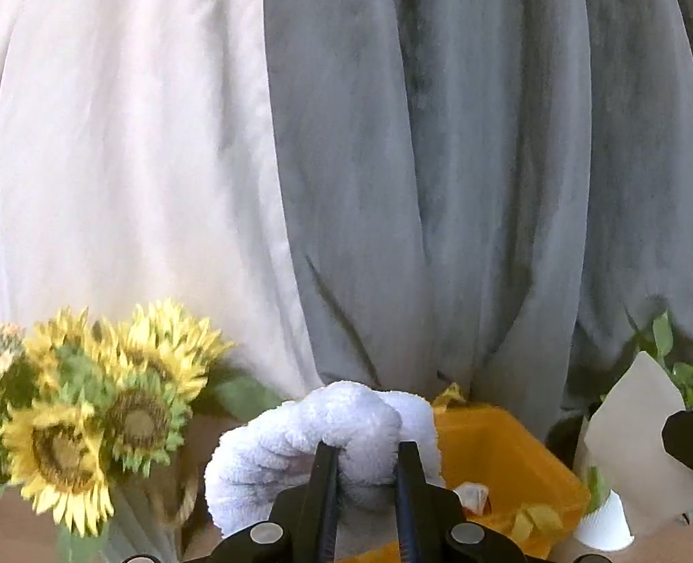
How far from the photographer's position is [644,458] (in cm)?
14.0

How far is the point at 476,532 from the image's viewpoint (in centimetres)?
6.9

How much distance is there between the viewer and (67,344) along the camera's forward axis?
27.7 cm

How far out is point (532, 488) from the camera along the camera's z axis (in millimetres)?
334

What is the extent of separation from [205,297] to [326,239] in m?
0.142

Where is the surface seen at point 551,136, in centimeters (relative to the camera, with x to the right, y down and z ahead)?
(20.4, -15.5, 37.6)

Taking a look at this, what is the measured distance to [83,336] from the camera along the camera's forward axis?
28.2 centimetres

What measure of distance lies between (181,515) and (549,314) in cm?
42.6

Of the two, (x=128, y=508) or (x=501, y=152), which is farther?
(x=501, y=152)

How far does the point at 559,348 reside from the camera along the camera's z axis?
0.431m

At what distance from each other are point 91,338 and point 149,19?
33.7cm

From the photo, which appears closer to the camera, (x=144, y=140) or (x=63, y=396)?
(x=63, y=396)

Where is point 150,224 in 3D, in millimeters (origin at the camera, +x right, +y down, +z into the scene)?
(-211, -67, 418)

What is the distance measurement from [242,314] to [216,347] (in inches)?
2.51

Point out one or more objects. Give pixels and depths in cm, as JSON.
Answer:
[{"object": "orange bin", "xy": [515, 457], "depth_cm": 37.5}, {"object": "vase", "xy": [143, 525], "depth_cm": 29.4}, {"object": "fluffy pale lavender towel", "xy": [296, 454], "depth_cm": 11.3}]

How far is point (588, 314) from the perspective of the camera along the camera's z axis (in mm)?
494

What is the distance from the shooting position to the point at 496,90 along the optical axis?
1.398 feet

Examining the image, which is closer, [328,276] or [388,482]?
[388,482]
